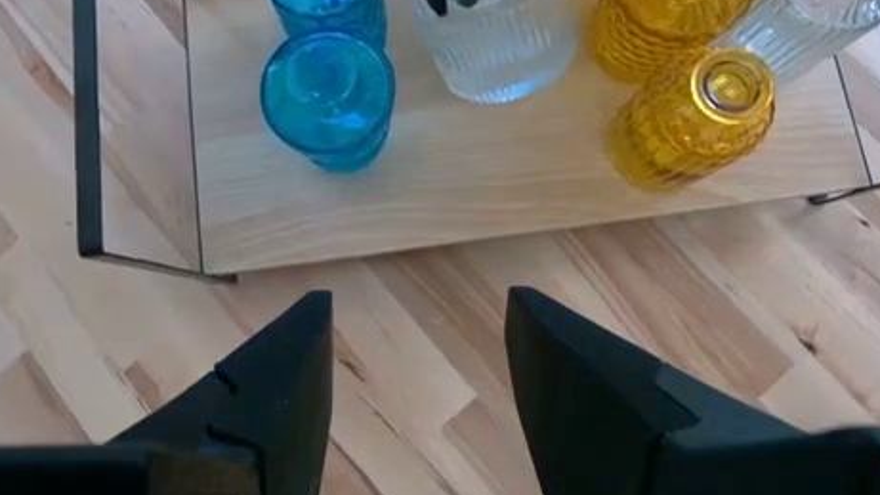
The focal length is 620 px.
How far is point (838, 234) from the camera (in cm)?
40.0
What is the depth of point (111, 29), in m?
0.47
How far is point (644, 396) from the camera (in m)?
0.07
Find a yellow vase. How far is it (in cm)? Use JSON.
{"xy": [697, 115], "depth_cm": 28.8}
